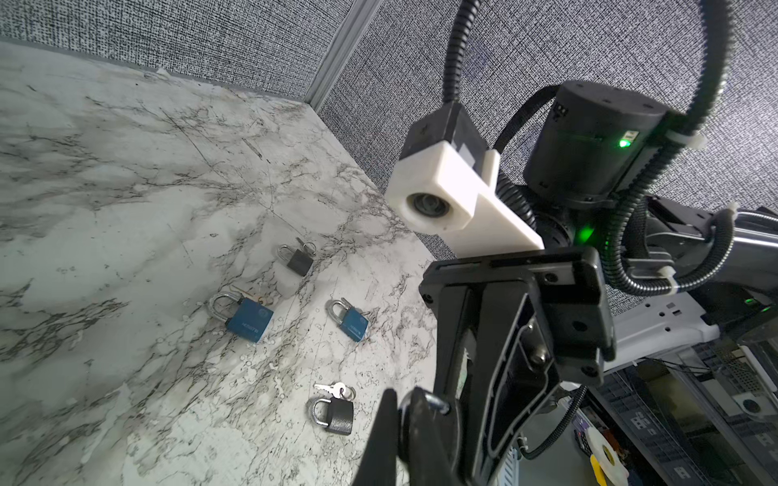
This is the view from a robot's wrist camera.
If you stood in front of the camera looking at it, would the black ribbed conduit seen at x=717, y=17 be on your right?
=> no
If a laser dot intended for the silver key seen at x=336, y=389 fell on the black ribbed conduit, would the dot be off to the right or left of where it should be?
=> right
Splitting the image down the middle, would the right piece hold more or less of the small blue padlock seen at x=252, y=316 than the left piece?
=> less
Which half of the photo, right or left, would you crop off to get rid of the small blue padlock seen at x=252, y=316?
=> left
